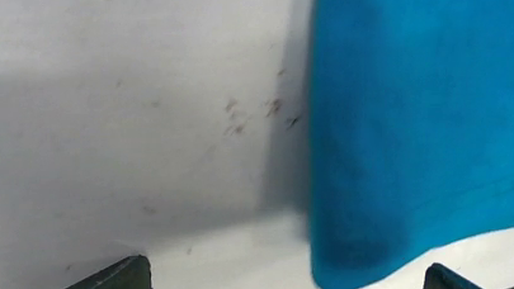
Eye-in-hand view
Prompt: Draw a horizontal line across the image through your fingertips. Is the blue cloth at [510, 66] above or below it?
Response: Above.

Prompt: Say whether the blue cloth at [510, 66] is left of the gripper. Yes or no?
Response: No.

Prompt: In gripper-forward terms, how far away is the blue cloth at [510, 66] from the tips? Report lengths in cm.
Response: About 5.0 cm.

